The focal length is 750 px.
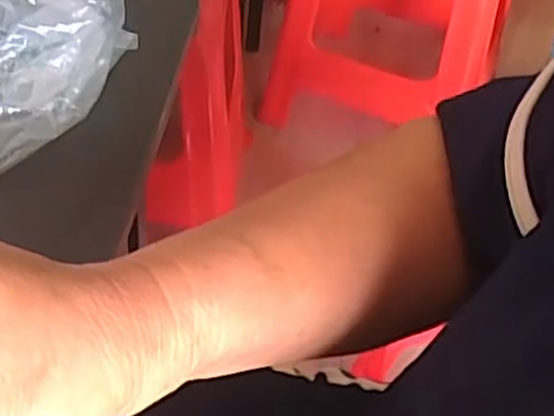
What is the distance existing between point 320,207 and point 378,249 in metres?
0.028

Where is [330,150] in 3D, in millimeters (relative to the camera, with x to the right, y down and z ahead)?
(110, -121, 1581)

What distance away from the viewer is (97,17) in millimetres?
380

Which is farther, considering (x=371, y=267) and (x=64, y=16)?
(x=64, y=16)

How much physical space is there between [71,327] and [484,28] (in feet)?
4.148

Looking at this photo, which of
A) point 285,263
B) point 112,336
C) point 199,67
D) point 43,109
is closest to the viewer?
point 112,336

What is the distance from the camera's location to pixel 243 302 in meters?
0.244

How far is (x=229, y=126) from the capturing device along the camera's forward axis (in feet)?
4.615

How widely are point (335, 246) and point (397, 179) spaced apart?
5.7 centimetres

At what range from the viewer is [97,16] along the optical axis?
37.9 cm

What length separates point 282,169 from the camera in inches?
60.31

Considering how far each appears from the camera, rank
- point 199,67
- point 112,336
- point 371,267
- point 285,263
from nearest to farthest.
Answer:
point 112,336 → point 285,263 → point 371,267 → point 199,67

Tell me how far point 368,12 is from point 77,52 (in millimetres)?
1391

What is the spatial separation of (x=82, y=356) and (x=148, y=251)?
0.208 ft

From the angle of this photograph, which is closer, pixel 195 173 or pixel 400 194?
pixel 400 194

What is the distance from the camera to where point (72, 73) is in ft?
1.193

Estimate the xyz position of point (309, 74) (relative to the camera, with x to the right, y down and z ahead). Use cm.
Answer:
(6.3, -26.8, 150.2)

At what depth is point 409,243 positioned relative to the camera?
1.030 ft

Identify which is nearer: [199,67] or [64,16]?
[64,16]

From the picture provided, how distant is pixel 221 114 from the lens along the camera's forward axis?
137.0cm

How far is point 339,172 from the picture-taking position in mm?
326

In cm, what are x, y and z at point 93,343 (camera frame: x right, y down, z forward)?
(-4.9, 3.6, 19.6)
